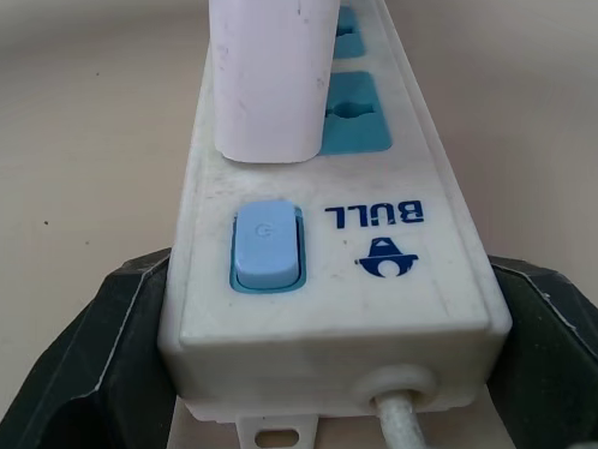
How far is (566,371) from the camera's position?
0.214ft

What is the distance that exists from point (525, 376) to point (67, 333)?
0.223ft

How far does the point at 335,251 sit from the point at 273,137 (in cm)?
2.6

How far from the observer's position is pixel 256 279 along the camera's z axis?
0.075 metres

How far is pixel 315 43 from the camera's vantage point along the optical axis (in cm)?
8.2

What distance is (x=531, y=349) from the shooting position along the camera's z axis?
0.237ft

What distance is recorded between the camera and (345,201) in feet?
0.291

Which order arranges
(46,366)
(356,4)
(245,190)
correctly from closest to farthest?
1. (46,366)
2. (245,190)
3. (356,4)

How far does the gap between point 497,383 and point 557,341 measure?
0.016 meters

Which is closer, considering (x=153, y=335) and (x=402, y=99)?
(x=153, y=335)

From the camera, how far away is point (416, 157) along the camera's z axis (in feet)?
0.315

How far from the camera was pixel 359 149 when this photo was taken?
9.8cm

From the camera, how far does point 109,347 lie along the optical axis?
0.206 feet

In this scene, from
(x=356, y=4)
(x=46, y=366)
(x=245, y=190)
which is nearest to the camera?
(x=46, y=366)

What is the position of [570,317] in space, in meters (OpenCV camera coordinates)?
(0.038, 0.013, 0.067)

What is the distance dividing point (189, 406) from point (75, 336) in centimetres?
2.7

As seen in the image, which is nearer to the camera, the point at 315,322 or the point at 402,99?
the point at 315,322

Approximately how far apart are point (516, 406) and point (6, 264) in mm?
126

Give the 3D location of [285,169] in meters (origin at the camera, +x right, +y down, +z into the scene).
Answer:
(-0.003, -0.011, 0.094)

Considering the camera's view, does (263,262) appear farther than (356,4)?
No

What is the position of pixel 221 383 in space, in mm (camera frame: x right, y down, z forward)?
(-13, 26, 78)

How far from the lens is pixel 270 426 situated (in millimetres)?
90
